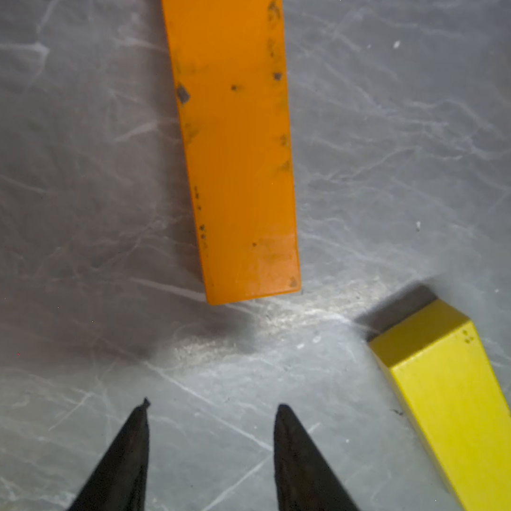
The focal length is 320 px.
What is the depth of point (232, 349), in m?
0.113
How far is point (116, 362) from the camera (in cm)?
11.2
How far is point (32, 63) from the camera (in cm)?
8.7
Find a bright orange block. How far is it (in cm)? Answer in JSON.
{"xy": [222, 2], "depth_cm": 7.3}
